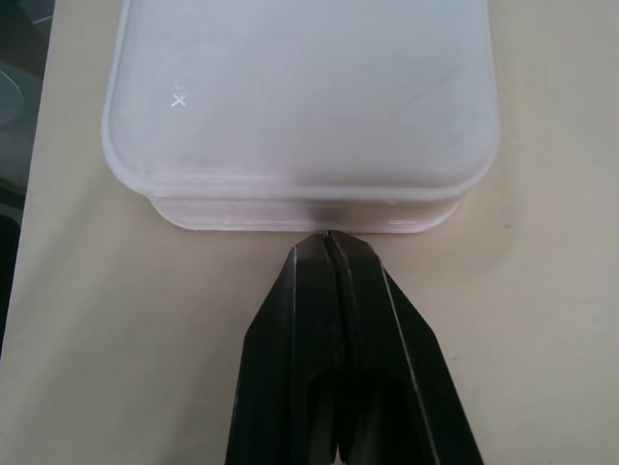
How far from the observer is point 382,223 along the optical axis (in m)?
0.099

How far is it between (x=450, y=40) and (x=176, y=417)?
0.364 feet

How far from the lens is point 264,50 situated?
3.68 inches

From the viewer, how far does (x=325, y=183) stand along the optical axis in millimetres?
82

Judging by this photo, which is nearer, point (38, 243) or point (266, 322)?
point (266, 322)

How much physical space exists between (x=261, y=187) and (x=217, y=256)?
0.030 m

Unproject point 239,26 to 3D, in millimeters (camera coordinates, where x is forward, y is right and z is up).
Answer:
(96, -17, 51)

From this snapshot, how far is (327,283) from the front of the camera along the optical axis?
0.223 feet

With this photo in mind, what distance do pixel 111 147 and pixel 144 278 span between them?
35 mm

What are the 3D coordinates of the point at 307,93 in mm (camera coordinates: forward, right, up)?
(88, 0, 31)

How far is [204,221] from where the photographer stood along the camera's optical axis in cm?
10.1

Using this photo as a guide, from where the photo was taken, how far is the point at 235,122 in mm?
88

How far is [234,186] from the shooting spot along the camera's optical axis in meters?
0.084

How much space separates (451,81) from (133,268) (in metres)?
0.092

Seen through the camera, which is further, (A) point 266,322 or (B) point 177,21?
(B) point 177,21

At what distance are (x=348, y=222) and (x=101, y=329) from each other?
0.069 meters

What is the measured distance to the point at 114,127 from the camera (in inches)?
3.37

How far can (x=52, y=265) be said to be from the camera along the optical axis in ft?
0.342

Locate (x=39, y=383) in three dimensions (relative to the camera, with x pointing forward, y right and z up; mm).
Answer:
(96, -68, -38)

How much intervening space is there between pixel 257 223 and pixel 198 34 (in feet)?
0.159
